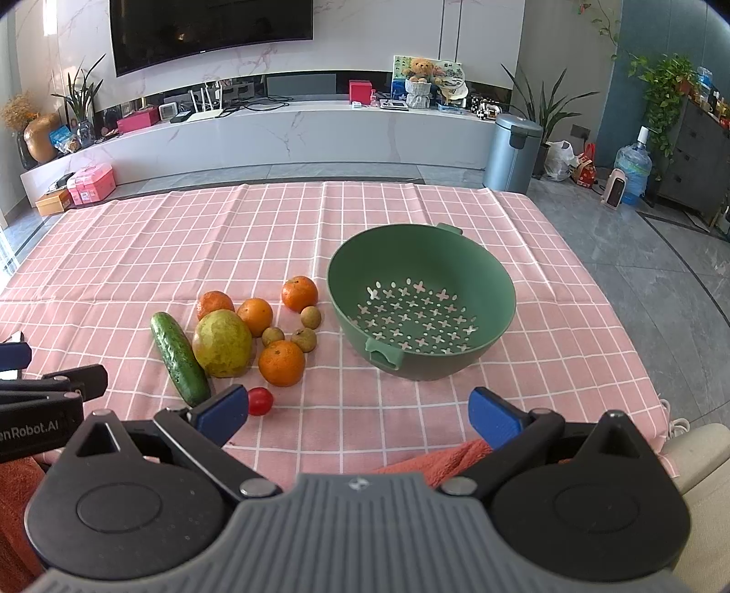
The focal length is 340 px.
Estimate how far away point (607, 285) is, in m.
1.118
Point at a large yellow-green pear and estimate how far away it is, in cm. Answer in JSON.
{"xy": [222, 343], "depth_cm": 30.8}
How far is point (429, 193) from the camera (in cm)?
64.9
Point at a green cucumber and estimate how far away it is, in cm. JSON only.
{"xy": [179, 359], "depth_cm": 31.0}
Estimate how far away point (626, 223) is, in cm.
153.9
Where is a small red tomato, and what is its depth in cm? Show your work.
Pixel: (259, 400)
Endpoints: (260, 386), (261, 416)
Size in the image = sqrt((261 - 260)**2 + (416 - 386)**2) = 30 px
Real size ~ 2.8 cm
Distance = focal length * real size / size in the image = 340 * 2.8 / 30 = 31.7 cm
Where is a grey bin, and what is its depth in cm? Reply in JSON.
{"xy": [512, 153], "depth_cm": 138.5}
